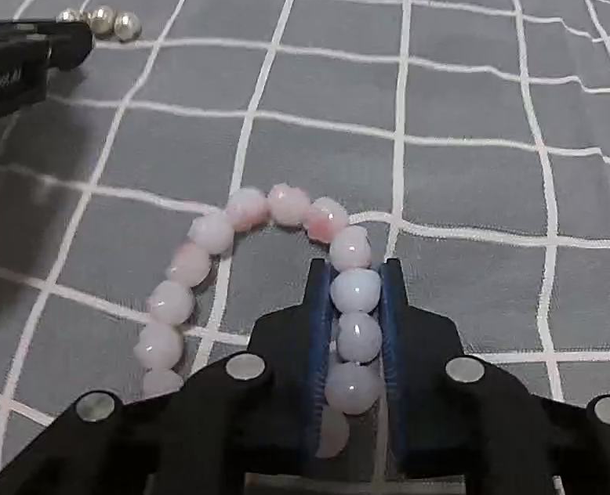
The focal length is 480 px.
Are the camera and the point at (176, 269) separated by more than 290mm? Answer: no
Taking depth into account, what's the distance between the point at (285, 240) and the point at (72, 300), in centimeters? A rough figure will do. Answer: 6cm
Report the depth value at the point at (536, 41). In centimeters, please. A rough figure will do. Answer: 17cm
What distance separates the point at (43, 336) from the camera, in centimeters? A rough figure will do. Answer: 12cm
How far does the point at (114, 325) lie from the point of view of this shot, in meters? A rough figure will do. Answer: 0.12m
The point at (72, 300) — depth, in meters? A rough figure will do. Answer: 0.13m
